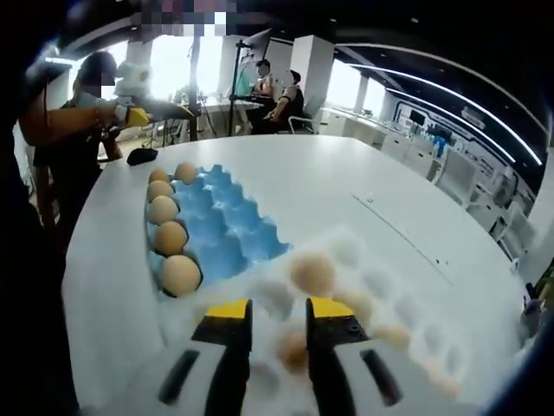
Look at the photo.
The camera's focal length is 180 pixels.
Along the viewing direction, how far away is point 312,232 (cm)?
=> 26.4
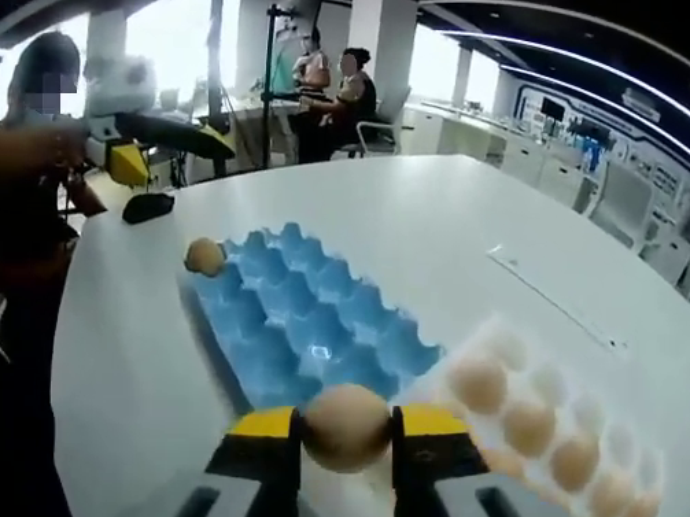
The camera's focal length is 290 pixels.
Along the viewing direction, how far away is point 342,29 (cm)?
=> 362.4
